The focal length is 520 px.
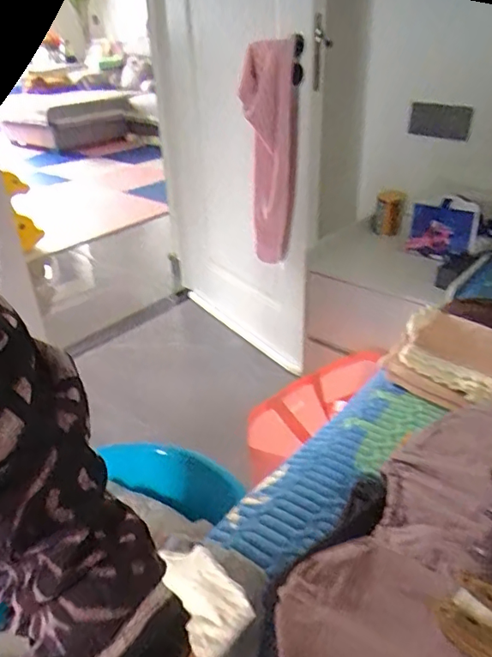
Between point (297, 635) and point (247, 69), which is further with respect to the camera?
point (247, 69)

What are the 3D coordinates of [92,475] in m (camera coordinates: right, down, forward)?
(-0.095, 0.091, 0.319)

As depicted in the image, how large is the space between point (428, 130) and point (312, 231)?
16.15 inches

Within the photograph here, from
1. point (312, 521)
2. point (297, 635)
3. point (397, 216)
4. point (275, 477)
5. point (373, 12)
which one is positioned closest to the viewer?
point (297, 635)

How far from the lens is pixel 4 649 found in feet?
2.951

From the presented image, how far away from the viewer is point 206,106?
1.527 m

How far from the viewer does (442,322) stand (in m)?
0.870

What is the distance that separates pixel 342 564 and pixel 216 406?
4.784 feet

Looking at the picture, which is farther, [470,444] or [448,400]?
[448,400]

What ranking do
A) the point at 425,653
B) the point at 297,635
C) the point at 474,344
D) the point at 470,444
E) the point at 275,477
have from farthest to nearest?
the point at 474,344, the point at 275,477, the point at 470,444, the point at 297,635, the point at 425,653

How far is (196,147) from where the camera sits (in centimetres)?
167.1

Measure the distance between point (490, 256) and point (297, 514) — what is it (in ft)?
2.899

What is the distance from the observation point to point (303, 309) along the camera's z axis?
1492 mm

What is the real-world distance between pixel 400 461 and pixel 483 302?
1.998ft

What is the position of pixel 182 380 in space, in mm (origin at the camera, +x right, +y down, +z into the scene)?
(-241, 196, 1948)

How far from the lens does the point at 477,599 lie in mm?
366

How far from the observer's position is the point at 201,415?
6.169 ft

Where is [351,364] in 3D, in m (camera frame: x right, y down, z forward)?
(0.262, 0.090, 1.278)

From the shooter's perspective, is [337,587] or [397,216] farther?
[397,216]

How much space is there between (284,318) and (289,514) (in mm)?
1007

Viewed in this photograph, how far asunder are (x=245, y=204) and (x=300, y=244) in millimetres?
204

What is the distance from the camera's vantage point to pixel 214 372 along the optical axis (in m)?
1.901

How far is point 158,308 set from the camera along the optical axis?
2.159 m
